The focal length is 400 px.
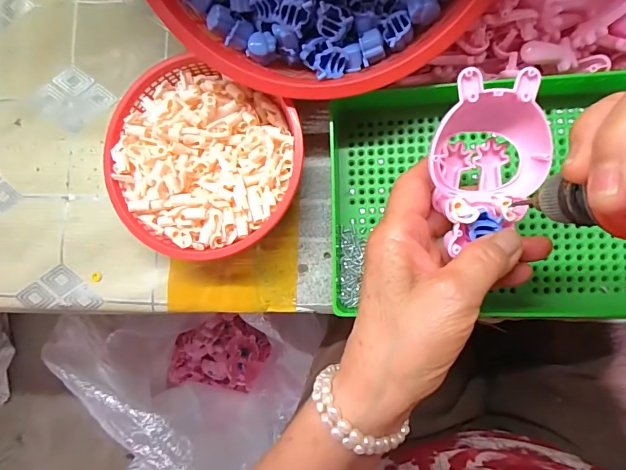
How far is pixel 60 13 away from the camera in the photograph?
1.127ft

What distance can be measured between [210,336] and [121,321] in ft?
0.711

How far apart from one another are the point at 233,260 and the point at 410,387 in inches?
6.56

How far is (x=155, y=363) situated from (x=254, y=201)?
0.539 metres

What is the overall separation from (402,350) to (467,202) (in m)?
0.087

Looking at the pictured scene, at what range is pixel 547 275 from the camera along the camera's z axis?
0.865 ft

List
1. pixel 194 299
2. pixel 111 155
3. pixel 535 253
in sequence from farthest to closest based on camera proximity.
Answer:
pixel 194 299 → pixel 111 155 → pixel 535 253

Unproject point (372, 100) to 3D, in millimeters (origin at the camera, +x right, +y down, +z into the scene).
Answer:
(43, -96, 285)

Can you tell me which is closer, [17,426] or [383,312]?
[383,312]

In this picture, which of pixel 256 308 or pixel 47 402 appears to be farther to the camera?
pixel 47 402

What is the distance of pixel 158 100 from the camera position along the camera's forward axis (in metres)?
0.276

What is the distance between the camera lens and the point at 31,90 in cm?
33.9

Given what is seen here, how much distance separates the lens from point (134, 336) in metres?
0.614

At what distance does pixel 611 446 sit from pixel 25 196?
0.524 m

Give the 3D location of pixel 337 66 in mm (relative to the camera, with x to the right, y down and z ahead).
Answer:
(15, -104, 246)

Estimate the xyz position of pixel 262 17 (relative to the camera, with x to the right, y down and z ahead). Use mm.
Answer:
(-31, -134, 245)

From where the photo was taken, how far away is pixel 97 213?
0.324m

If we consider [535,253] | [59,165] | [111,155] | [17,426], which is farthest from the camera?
[17,426]

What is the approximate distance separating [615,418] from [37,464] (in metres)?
1.336

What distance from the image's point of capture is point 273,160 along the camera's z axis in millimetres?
265

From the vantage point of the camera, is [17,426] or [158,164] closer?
[158,164]

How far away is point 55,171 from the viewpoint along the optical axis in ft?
1.092

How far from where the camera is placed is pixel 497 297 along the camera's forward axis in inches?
10.58
